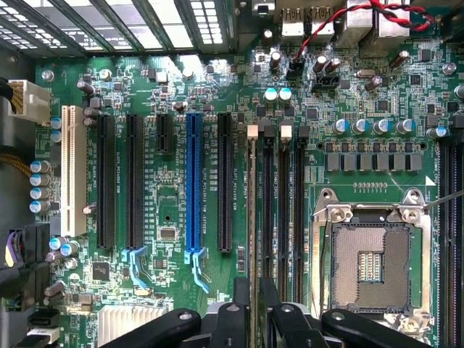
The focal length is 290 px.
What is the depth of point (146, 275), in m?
0.197
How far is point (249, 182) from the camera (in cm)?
18.7
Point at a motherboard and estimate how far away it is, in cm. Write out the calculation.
Position in the image: (204, 172)
Edges: (37, 194), (438, 192)
Apparent span = √((438 − 37)² + (194 − 192)²) = 401 px
True span ≈ 26.7 cm
Distance = focal length × true span / apparent span = 290 × 26.7 / 401 = 19.3 cm
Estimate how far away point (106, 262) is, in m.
0.198
